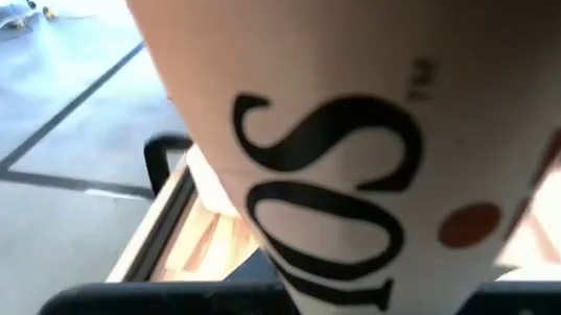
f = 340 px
Taking depth into account, the surface at 124,186 and the surface at 85,208 are 19 cm apart.
Taking depth into account, the surface at 164,238 and the surface at 65,68 are 268 cm apart.
Taking depth into account, the surface at 530,108 and the surface at 145,126 are 213 cm apart.
The distance from the camera to the surface at 17,155 comes out to 175 cm.
Between the surface at 145,126 and the surface at 164,238, the more distant from the lens is the surface at 145,126.
The range from the camera to the surface at 85,208 is 150 cm.
